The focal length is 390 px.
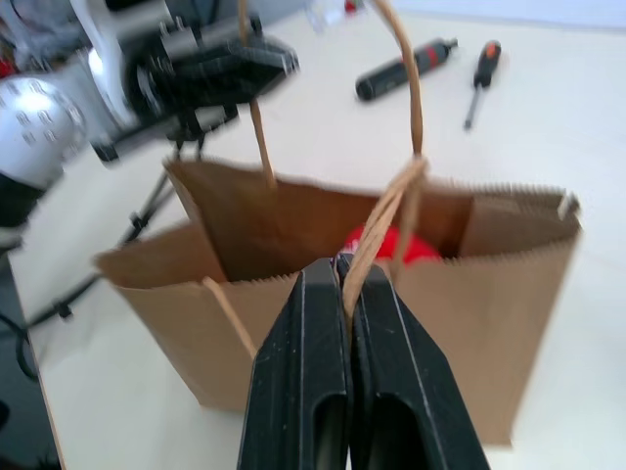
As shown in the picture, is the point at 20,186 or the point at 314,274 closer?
the point at 314,274

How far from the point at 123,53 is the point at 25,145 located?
0.091 m

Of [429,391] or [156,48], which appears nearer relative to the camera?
[429,391]

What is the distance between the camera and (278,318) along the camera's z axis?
70mm

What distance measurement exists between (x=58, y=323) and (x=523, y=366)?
38.4 centimetres

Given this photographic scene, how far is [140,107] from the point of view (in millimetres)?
199

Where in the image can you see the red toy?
(392, 244)

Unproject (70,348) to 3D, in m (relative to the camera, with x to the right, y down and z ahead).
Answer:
(-0.209, 0.100, 0.337)

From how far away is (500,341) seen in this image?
0.146 meters

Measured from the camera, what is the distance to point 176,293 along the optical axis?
153 mm

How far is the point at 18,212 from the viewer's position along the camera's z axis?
9.77 inches

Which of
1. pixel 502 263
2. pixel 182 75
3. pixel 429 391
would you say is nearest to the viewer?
pixel 429 391

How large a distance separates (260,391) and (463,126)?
0.410m

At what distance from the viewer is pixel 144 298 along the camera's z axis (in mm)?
161

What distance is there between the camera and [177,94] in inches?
7.57

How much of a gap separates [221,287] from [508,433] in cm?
15.9

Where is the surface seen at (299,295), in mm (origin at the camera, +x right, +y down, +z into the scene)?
(-2, 11, 72)

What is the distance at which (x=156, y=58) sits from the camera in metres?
0.189
